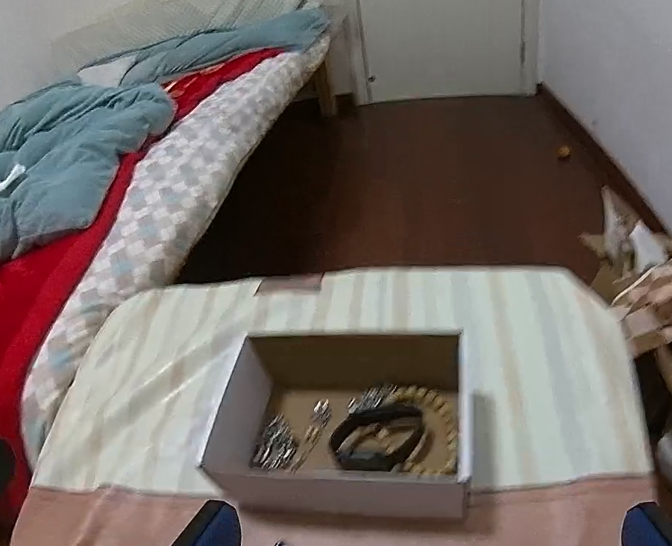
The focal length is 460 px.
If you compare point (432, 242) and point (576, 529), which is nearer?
point (576, 529)

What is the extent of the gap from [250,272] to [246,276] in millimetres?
18

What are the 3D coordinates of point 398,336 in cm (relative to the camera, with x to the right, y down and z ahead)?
(4.6, 4.7, 33.7)

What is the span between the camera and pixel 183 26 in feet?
6.49

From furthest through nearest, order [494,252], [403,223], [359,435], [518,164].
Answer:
[518,164] > [403,223] > [494,252] > [359,435]

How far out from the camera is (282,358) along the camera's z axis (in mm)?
378

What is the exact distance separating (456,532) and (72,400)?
0.43 meters

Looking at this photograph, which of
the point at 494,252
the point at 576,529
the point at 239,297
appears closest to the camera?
the point at 576,529

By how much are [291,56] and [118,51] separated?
1218mm

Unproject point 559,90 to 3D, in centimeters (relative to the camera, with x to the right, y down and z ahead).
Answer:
(97.9, -91.6, 187.7)

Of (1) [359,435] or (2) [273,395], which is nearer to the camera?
(1) [359,435]

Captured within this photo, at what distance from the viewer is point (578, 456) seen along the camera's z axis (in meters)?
0.29

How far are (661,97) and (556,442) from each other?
117.0 cm

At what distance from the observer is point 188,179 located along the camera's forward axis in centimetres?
82.5

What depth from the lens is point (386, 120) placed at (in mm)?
2092

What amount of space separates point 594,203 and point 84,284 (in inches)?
55.50

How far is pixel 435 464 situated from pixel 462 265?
2.998ft

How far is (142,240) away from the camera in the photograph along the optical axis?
67.9 centimetres

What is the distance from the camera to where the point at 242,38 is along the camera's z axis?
1673 mm

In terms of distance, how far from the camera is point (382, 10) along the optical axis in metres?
2.00

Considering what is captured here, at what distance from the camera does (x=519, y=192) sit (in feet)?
4.66

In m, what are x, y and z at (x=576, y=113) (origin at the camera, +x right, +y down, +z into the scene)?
(0.969, -0.740, 1.706)

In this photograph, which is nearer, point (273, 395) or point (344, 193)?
point (273, 395)
